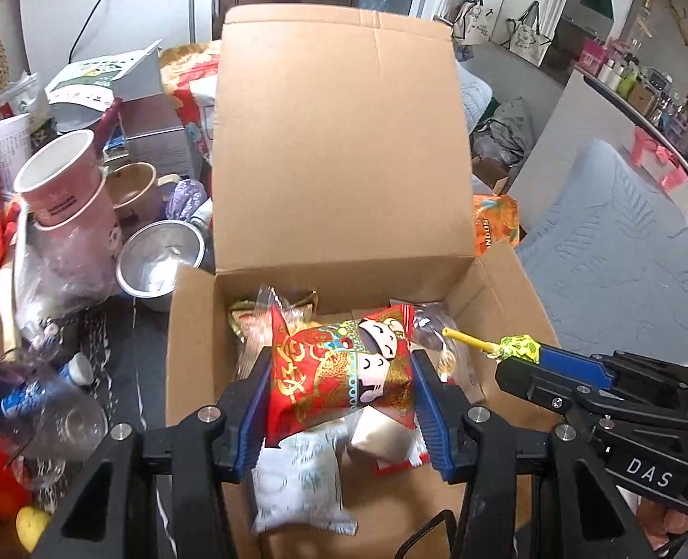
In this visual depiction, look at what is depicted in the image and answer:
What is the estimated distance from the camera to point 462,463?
62 millimetres

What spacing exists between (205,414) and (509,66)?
217.3 centimetres

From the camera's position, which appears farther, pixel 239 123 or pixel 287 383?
pixel 239 123

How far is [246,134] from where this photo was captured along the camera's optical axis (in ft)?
0.682

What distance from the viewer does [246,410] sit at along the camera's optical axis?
0.080 m

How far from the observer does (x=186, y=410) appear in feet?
0.476

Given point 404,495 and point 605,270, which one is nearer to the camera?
point 404,495

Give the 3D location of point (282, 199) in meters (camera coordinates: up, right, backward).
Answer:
(0.060, -0.046, -0.222)

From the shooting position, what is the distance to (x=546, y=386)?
10.6 cm

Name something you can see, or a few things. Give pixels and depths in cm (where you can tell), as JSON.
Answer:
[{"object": "red snack packet", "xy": [337, 371], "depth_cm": 9.2}, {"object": "metal bowl", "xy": [161, 264], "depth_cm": 29.8}, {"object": "lollipop", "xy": [518, 349], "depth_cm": 13.4}, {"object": "white patterned packet", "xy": [299, 487], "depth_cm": 17.9}, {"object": "open cardboard box", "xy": [342, 161], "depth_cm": 22.8}, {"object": "pale grey cushioned seat", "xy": [618, 261]}]

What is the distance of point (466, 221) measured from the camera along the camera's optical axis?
0.861ft

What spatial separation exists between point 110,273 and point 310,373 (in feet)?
0.852

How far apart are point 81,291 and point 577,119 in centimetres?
167.9

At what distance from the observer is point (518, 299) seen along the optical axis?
226 mm

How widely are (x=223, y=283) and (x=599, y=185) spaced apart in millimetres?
559

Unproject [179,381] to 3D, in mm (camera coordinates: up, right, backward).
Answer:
(-58, -93, -151)

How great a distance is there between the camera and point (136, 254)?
0.272m

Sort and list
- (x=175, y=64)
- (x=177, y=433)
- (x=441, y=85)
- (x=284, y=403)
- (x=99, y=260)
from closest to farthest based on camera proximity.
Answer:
(x=177, y=433) → (x=284, y=403) → (x=175, y=64) → (x=99, y=260) → (x=441, y=85)
